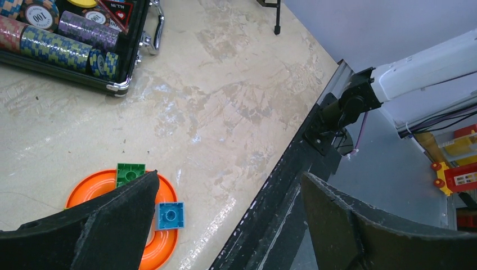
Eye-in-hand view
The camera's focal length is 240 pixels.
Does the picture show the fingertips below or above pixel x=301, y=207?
above
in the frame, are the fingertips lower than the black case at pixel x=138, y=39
yes
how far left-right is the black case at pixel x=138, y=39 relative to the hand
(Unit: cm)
15.0 to the left
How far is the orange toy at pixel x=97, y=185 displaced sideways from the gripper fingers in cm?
16.8 to the left
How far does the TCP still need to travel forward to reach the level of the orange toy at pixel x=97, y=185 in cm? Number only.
7.0
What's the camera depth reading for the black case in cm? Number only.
36.5
